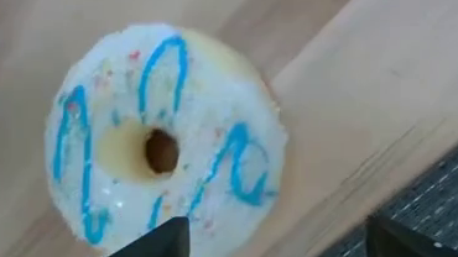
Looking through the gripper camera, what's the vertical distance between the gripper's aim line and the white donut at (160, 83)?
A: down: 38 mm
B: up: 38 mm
B
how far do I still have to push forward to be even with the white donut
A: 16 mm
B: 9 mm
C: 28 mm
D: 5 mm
C
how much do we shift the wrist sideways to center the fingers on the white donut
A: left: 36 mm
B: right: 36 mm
A
